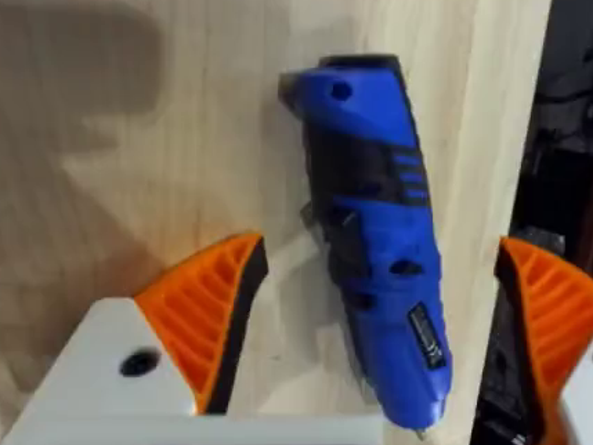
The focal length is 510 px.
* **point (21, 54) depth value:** 14 centimetres.
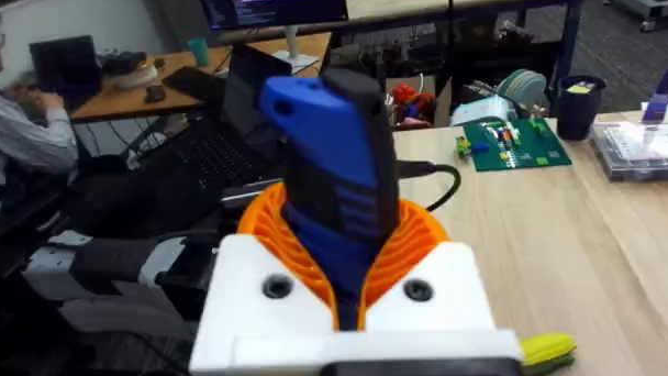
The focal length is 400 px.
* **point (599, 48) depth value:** 318 centimetres.
